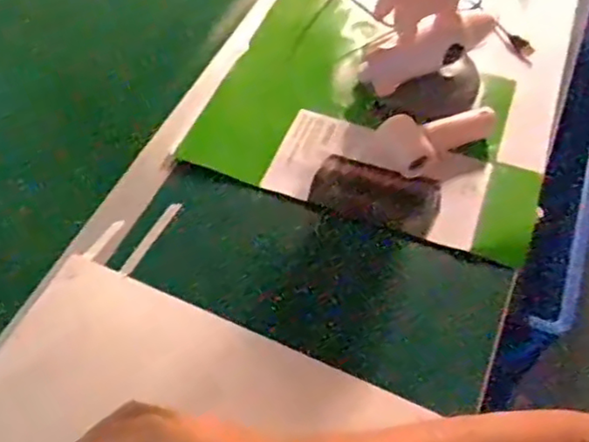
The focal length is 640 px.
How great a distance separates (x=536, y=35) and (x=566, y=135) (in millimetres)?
127

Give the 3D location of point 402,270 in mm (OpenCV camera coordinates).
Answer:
(102, 47, 616)

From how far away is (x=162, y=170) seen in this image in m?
0.648

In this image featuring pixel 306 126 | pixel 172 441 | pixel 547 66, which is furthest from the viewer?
pixel 547 66

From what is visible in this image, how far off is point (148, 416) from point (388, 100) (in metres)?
0.462

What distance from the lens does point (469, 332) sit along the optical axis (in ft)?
1.988

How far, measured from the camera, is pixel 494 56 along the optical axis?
2.668 ft

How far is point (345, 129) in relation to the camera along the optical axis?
2.245 feet

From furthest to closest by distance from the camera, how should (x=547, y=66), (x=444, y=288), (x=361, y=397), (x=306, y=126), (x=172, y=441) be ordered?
(x=547, y=66) → (x=306, y=126) → (x=444, y=288) → (x=361, y=397) → (x=172, y=441)

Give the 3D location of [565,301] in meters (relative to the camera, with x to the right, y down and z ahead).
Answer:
(0.341, 0.102, 0.839)

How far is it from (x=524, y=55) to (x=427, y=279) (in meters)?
0.339

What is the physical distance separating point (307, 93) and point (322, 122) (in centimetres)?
8.3

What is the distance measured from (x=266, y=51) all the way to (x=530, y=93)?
0.330 meters

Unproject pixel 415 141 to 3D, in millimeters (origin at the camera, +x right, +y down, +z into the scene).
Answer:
(118, -78, 640)

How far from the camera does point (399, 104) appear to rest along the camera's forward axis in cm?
71.6

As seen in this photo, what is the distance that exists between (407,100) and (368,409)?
34.5cm

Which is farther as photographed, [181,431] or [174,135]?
[174,135]

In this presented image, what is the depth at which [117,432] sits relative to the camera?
14.60 inches

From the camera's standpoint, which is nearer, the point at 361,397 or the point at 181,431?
the point at 181,431

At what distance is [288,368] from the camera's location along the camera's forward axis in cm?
55.4

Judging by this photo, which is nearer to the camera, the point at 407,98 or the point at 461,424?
the point at 461,424

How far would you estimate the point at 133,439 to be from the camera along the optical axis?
37.2cm

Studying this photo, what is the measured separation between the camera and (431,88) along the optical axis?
720 mm
